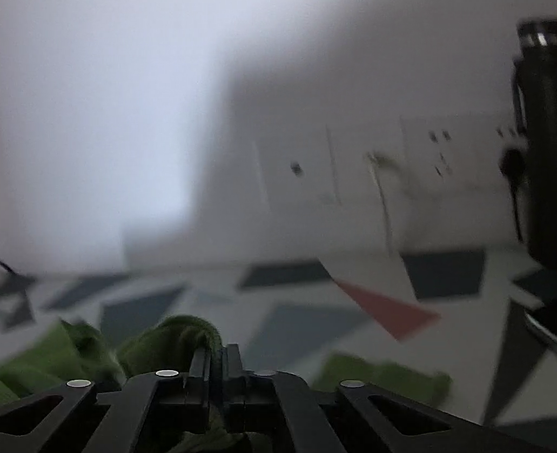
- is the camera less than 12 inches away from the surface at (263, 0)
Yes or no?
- no
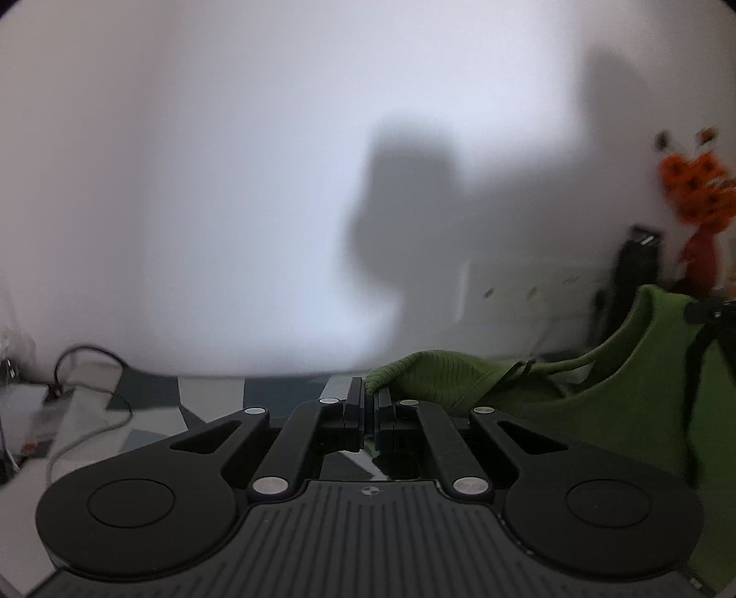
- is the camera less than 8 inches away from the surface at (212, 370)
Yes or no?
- no
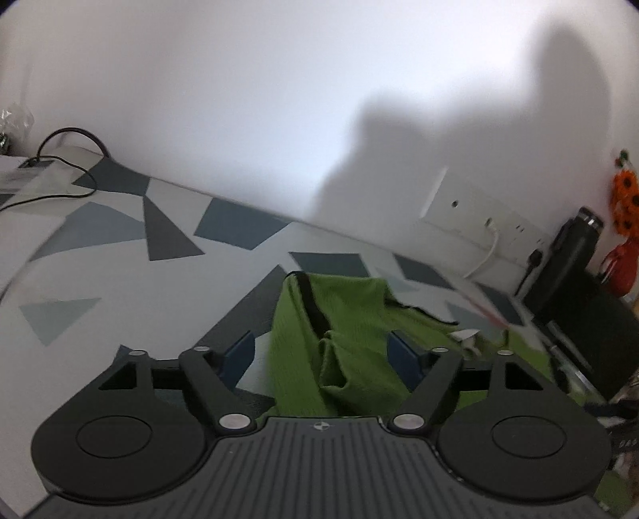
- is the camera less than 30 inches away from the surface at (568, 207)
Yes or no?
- yes
